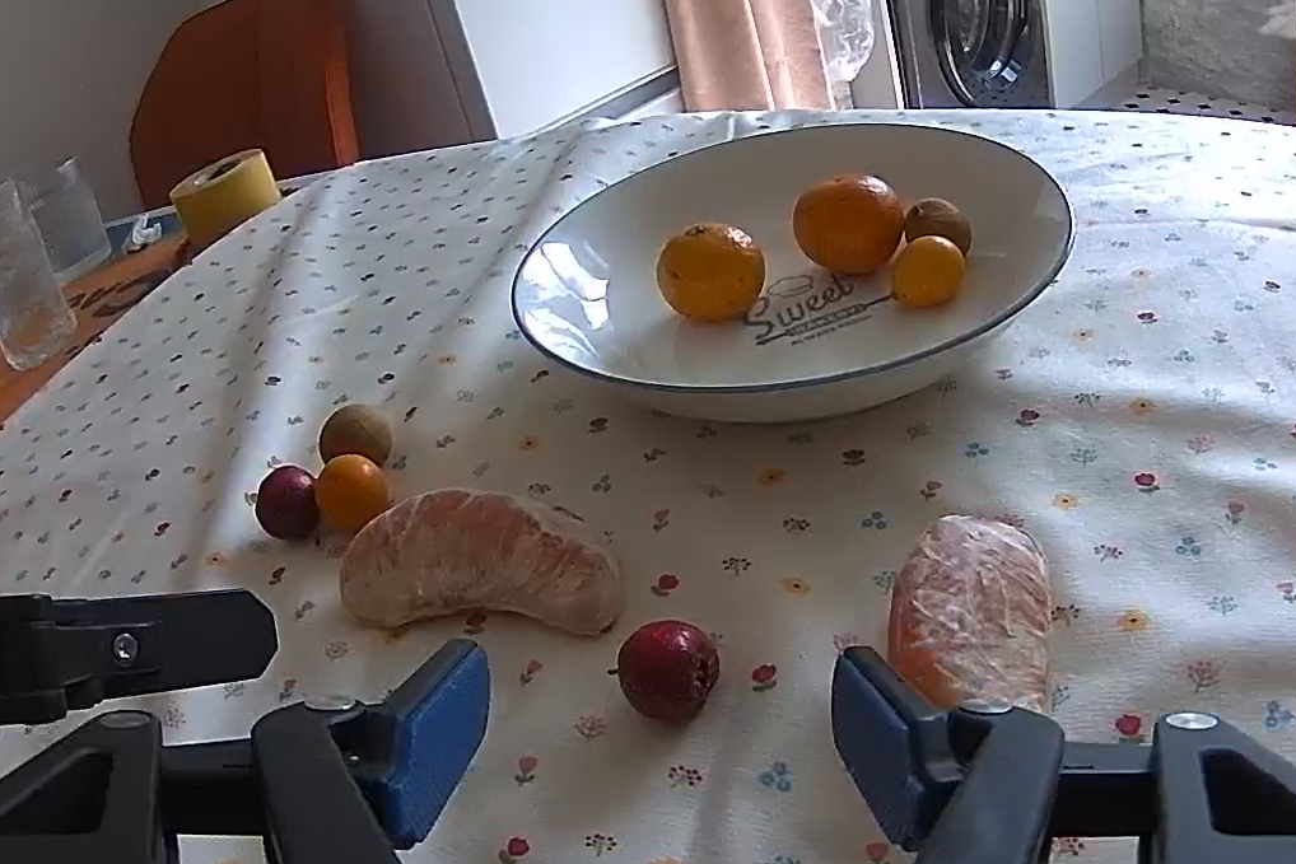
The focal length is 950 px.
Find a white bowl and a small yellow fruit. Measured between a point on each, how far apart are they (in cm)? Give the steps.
White bowl: pixel (817, 348), depth ~ 33.4 cm
Small yellow fruit: pixel (711, 267), depth ~ 34.5 cm
Offset across the image ~ 4.8 cm
Depth offset = 34.5 - 33.4 = 1.1 cm
Distance = sqrt(offset across the image**2 + depth offset**2) = sqrt(4.8**2 + 1.1**2) = 4.9 cm
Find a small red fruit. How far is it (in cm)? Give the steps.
Position in the image: (669, 663)
Opposite edges: (643, 714), (688, 623)
Size in the image = sqrt((688 - 643)**2 + (714 - 623)**2) = 102 px
Real size ~ 2.4 cm
Depth = focal length * real size / size in the image = 950 * 2.4 / 102 = 22.4 cm
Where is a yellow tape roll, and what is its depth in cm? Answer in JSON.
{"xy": [237, 187], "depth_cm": 63.6}
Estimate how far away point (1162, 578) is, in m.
0.218
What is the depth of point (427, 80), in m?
1.153
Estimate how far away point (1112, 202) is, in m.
0.382
